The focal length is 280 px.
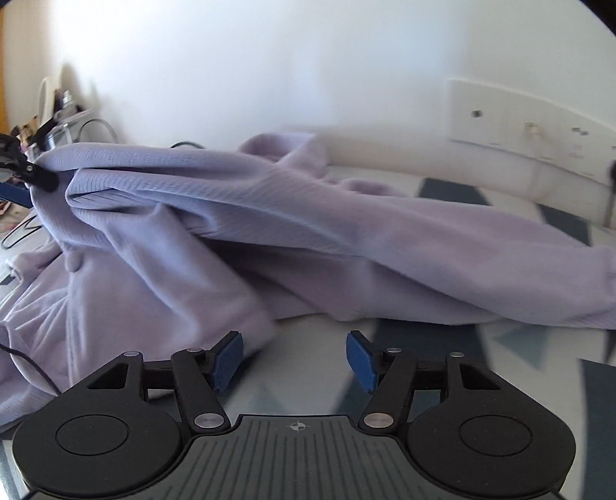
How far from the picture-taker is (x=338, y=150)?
1.435 ft

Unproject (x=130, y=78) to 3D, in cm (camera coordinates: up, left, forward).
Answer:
(46.8, 40.7, 50.7)

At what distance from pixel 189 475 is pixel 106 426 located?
0.025 m

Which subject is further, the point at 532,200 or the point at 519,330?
the point at 532,200

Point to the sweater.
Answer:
(308, 215)

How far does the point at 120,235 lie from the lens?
163 mm

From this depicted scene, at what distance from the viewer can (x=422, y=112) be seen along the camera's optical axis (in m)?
0.339

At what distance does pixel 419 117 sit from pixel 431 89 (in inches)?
1.90

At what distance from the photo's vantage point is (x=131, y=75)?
0.499 metres

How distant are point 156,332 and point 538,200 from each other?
0.499m

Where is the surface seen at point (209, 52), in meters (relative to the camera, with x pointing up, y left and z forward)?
(0.392, 0.157, 0.400)

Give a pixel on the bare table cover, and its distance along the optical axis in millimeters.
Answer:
(443, 346), 178 millimeters

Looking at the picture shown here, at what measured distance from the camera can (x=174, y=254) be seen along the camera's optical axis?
15.4 cm

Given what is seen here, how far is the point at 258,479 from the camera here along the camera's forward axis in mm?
39

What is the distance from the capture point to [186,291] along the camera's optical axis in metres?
0.152

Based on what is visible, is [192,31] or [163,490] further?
[192,31]

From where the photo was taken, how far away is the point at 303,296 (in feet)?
0.685

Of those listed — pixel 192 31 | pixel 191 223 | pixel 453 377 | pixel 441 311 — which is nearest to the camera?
pixel 453 377

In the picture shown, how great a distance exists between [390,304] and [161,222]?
6.15 inches
